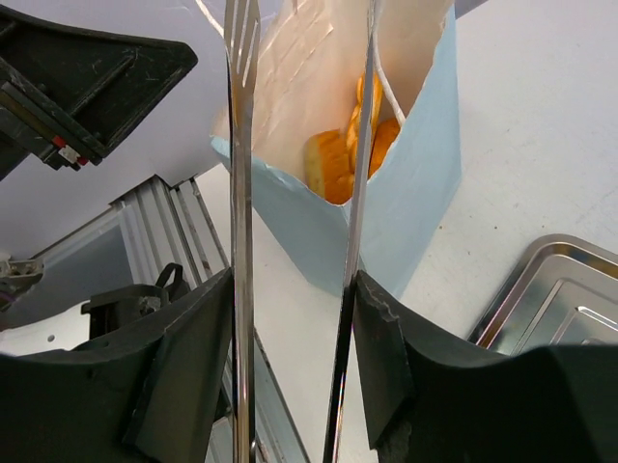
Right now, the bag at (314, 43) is 26.3 cm from the gripper tips.
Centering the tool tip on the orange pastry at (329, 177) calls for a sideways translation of 2.6 cm to the right.
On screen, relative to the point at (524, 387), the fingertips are higher.
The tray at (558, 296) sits 35.4 cm from the gripper's fingertips.
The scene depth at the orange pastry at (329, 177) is 39.1 cm.
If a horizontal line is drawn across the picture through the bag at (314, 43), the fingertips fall below it.
